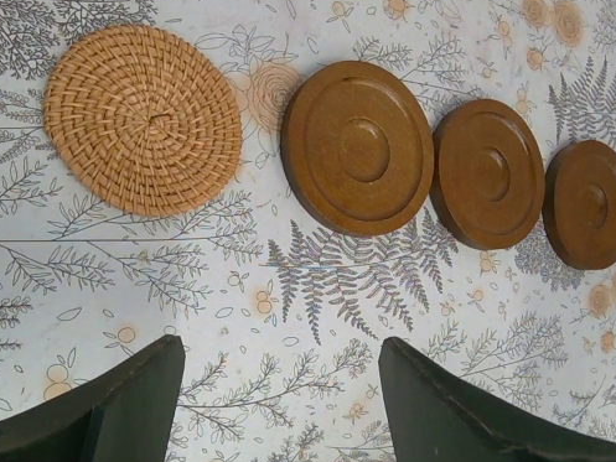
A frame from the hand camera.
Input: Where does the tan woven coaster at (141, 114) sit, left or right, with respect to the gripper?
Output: left
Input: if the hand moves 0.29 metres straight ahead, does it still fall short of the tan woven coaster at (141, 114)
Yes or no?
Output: no
